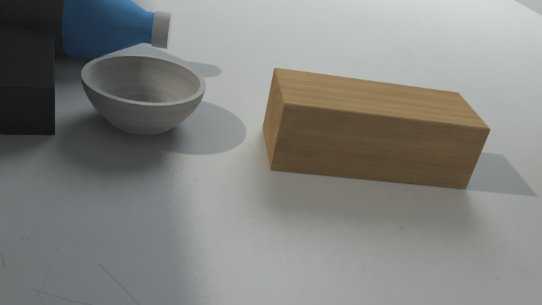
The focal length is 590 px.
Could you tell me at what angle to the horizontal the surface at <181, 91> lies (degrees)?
59
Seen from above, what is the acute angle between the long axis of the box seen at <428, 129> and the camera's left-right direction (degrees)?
6
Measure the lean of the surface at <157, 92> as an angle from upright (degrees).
39
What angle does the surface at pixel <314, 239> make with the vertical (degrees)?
90
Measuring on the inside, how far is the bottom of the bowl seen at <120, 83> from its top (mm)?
26
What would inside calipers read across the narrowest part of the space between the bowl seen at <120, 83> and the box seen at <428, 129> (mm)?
47
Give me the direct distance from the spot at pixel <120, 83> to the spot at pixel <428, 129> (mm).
224
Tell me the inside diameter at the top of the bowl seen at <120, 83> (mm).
76
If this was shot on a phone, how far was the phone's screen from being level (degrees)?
61
